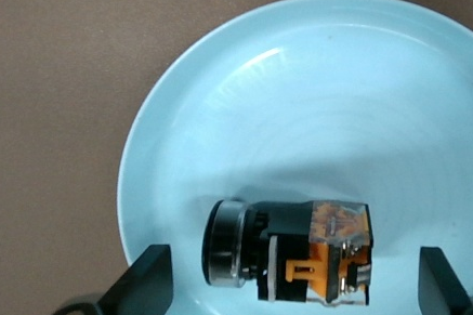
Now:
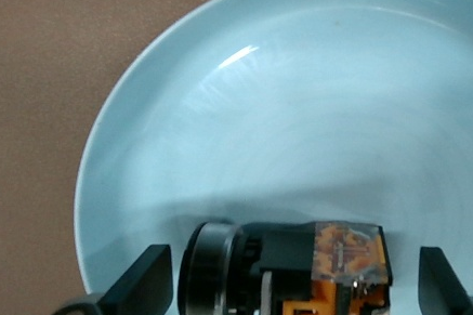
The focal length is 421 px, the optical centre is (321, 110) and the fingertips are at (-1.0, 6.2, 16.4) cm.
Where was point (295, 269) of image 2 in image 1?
[296, 234]
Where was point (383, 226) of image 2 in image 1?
[369, 204]
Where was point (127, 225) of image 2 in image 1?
[157, 202]
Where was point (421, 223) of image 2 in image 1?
[400, 201]
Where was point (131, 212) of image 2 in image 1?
[161, 192]
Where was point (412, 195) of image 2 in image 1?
[393, 178]
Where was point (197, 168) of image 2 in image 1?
[215, 155]
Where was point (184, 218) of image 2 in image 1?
[204, 197]
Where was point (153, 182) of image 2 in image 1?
[179, 167]
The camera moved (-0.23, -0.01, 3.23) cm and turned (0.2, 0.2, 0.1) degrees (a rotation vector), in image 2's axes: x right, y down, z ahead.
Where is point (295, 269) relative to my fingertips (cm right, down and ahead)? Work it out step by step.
Same point in image 1: (296, 234)
Lens distortion: small
With the camera's turn undone = (296, 234) rotated by (-0.2, -0.2, -0.1) degrees = (295, 236)
Disparity in y = 236 − 269 = -33 px
Pixels from centre = 236 − 110 = 126 px
Depth = (focal length × move down − pixels from centre × move ahead) ÷ disparity = (421 × (-0.01) − 126 × 3.23) ÷ (-33) = (-4.21 − 406.98) ÷ (-33) = -411.19 ÷ (-33) = 12.5 cm
Right of the camera = (x − centre x) × depth ÷ focal length = (295 − 321) × 12.5 ÷ 421 = -0.8 cm
Down from the camera = (y − centre y) × depth ÷ focal length = (269 − 110) × 12.5 ÷ 421 = 4.7 cm
Offset = (right, down, depth) − fingertips = (-0.8, 4.7, 12.5) − (-1.0, 6.2, 16.4) = (0.2, -1.5, -3.9) cm
Between the fingers? no
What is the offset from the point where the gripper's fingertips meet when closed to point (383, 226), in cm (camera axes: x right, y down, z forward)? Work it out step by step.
Same point in image 1: (369, 204)
Lens distortion: small
With the camera's turn undone = (369, 204) rotated by (-0.2, -0.2, -0.1) degrees = (368, 205)
Disparity in y = 205 − 226 = -21 px
Pixels from centre = 205 − 110 = 95 px
Depth = (focal length × move down − pixels from centre × move ahead) ÷ disparity = (421 × (-0.01) − 95 × 3.23) ÷ (-21) = (-4.21 − 306.85) ÷ (-21) = -311.06 ÷ (-21) = 14.8 cm
Right of the camera = (x − centre x) × depth ÷ focal length = (383 − 321) × 14.8 ÷ 421 = 2.2 cm
Down from the camera = (y − centre y) × depth ÷ focal length = (226 − 110) × 14.8 ÷ 421 = 4.1 cm
Offset = (right, down, depth) − fingertips = (2.2, 4.1, 14.8) − (-1.0, 6.2, 16.4) = (3.2, -2.1, -1.6) cm
Between the fingers? no
